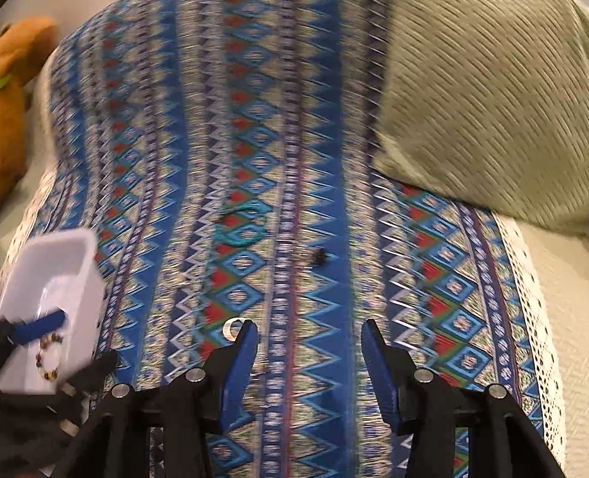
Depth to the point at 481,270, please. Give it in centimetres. Approximately 22.4 centimeters
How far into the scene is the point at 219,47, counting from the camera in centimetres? Approximately 26.7 centimeters
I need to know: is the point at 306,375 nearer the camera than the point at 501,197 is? Yes
